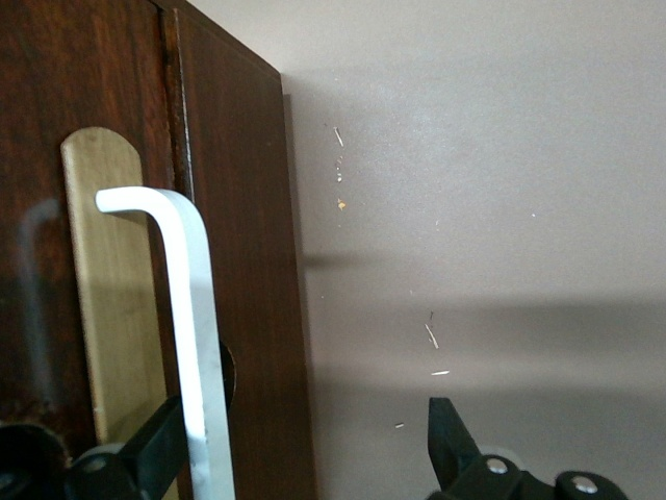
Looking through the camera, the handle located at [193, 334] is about 5 in away.
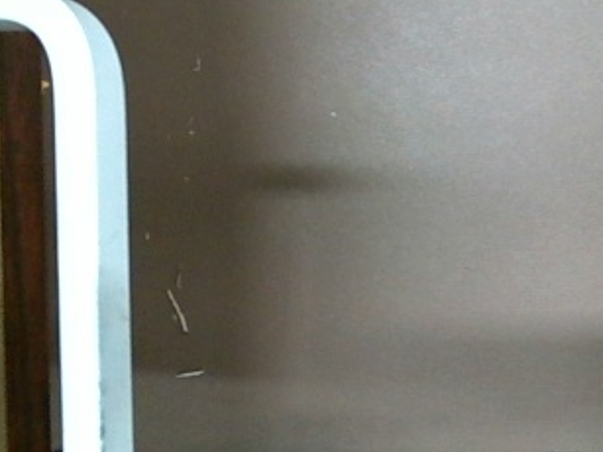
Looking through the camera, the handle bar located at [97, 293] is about 5 in away.
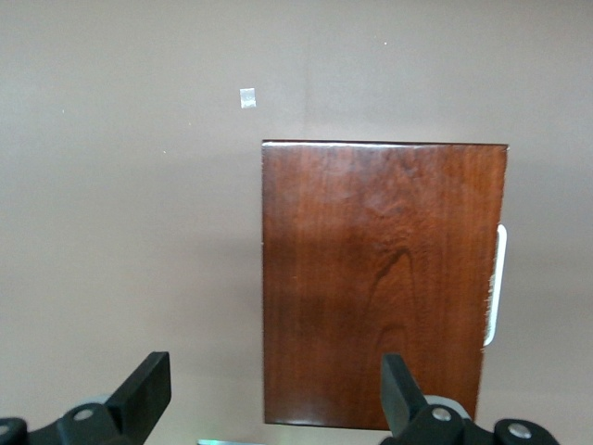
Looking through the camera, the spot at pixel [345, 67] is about 22 in away.
